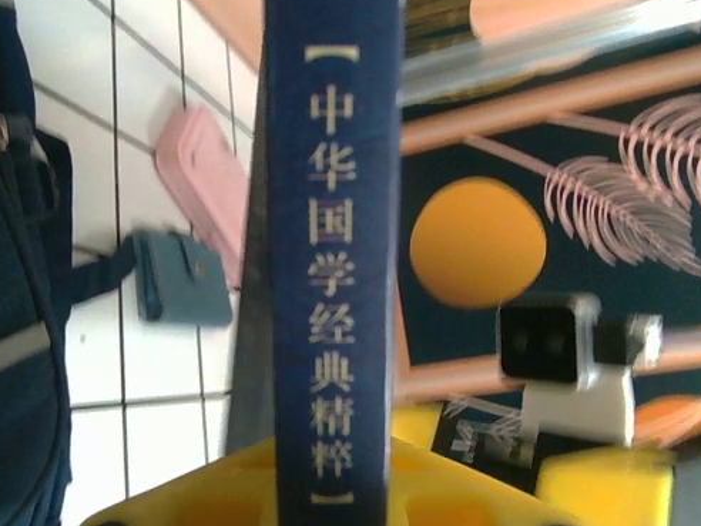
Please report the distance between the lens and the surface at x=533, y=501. The surface at x=533, y=501 sits about 2.8 inches away.
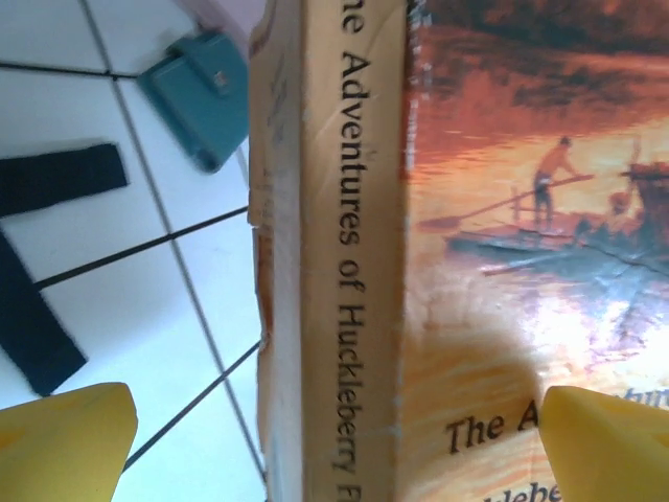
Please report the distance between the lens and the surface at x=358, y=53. The surface at x=358, y=53 sits about 2.6 inches away.
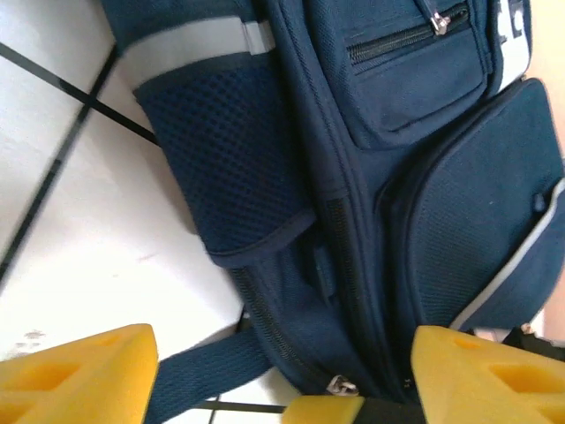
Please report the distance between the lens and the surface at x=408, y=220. The surface at x=408, y=220 sits about 6.1 inches away.
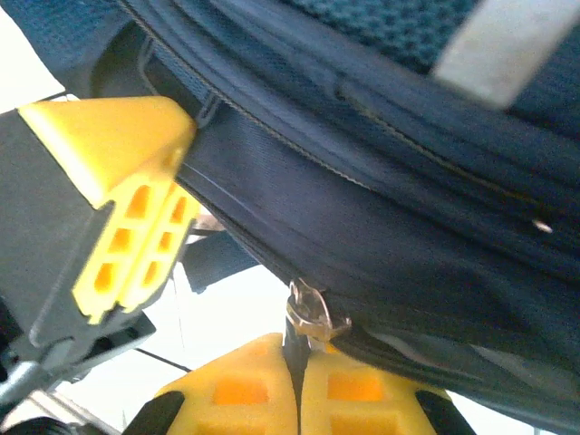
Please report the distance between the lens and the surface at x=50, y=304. The surface at x=50, y=304 sits about 3.3 inches away.
